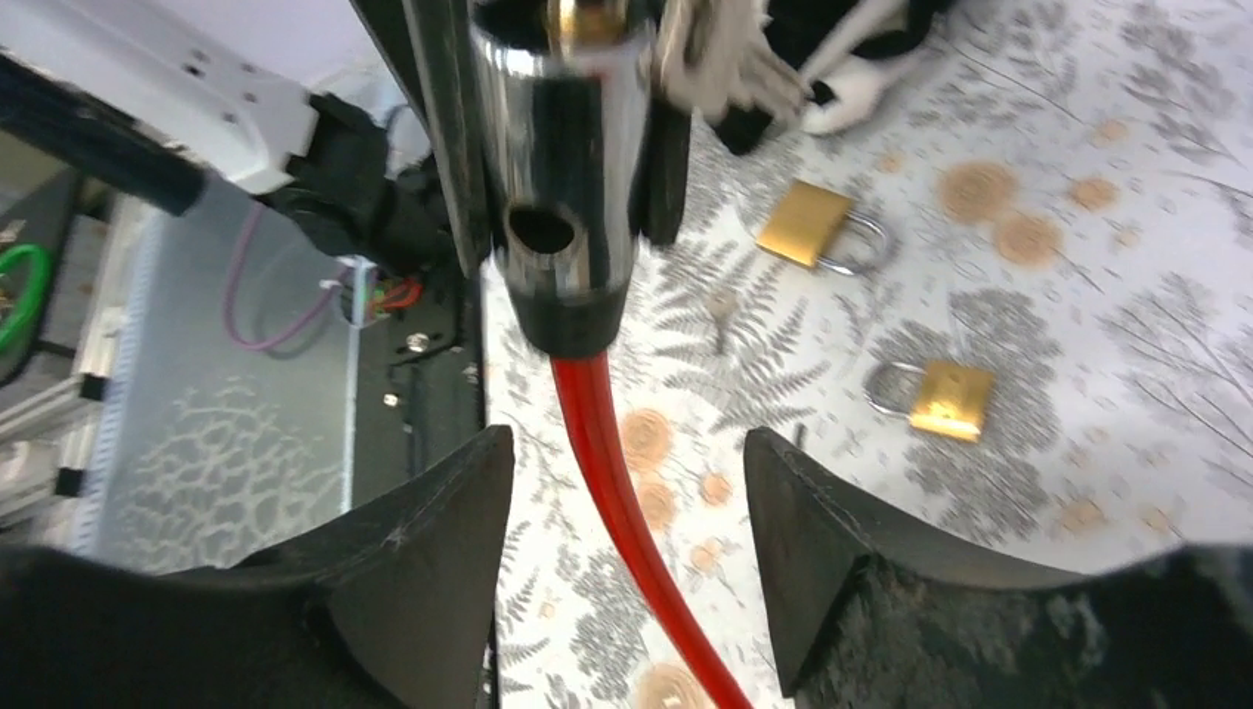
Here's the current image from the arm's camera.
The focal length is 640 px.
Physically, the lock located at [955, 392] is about 59 mm in length.
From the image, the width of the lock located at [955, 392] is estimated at 36 mm.
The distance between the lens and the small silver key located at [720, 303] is 402 mm.
